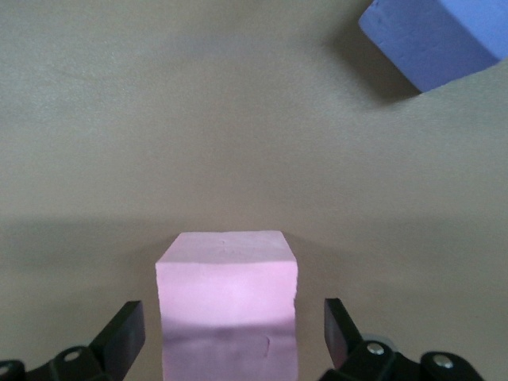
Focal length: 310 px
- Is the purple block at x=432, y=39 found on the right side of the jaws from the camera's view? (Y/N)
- Y
